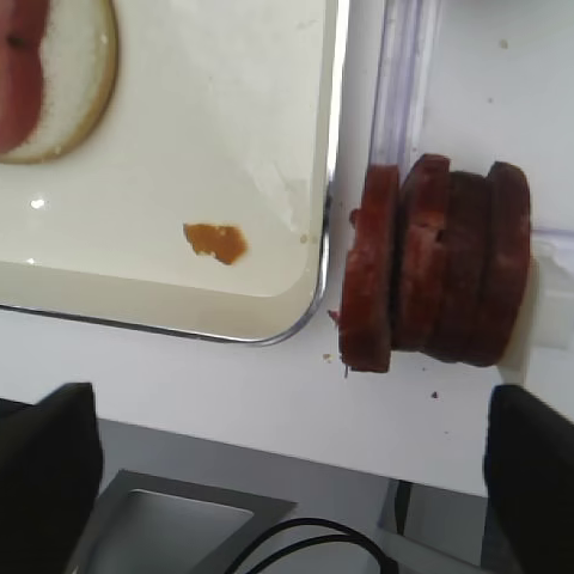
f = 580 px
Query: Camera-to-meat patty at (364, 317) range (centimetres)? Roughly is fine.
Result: 15 cm
